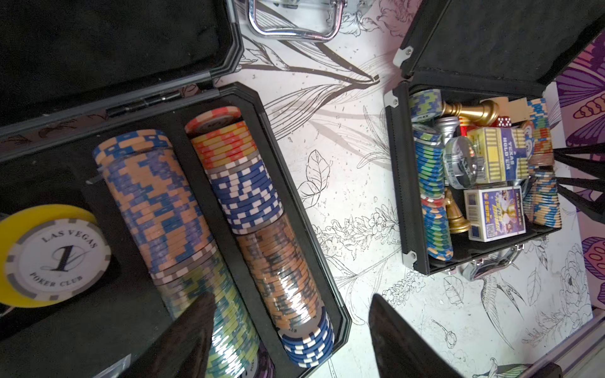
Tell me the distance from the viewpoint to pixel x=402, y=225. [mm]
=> It's roughly 253mm from the lens.
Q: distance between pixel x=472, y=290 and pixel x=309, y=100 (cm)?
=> Estimated: 33.4cm.
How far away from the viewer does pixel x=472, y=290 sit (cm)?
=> Maybe 29.9cm.
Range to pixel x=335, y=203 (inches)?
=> Approximately 9.2in.
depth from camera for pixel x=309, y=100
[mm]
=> 230mm.
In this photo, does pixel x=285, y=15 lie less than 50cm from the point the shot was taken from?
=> yep
